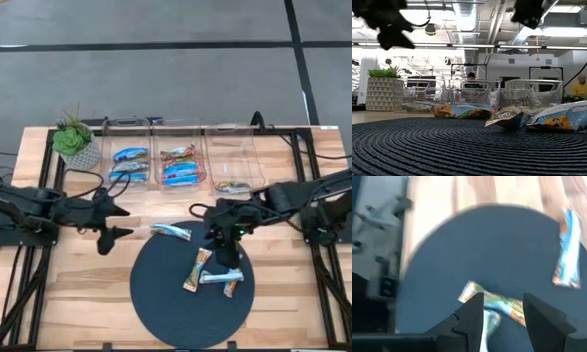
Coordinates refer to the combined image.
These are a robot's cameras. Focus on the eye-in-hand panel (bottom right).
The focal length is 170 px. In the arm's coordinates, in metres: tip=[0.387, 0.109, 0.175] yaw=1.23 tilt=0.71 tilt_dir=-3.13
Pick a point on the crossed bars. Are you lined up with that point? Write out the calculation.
Crossed bars: at (497, 305)
Where the gripper would land if lowered straight down: (525, 313)
Error right in the picture: about -0.041 m
Error up in the picture: about 0.013 m
Picture right, in the arm's axes = (cos(yaw), sin(yaw)) = (cos(1.23), sin(1.23)) = (0.334, 0.942)
Picture up, in the arm's axes = (-sin(yaw), cos(yaw)) = (-0.942, 0.334)
Move = error right * picture right + error up * picture up = -0.041 * (0.334, 0.942) + 0.013 * (-0.942, 0.334) = (-0.026, -0.034) m
Goal = tip + move = (0.387, 0.109) + (-0.026, -0.034) = (0.361, 0.075) m
Length of the move = sqrt((-0.026)^2 + (-0.034)^2) = 0.043 m
Lined up (within 0.02 m)? 0.043 >= 0.02, so no
